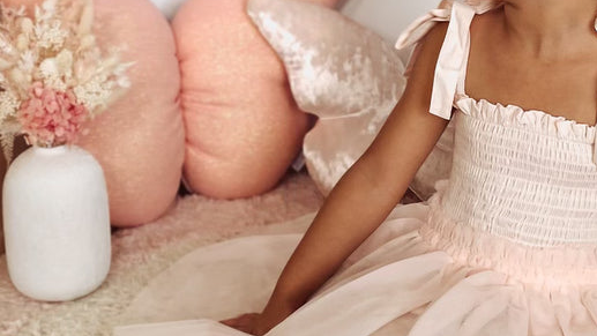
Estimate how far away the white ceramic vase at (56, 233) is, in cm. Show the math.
Opposite edges: (56, 146), (56, 302)
Physical span ≈ 21.1 cm
Apparent span = 302 − 146 = 156 px
Focal length ≈ 1210 px
Depth = focal length × physical span / apparent span = 1210 × 21.1 / 156 = 163.7 cm
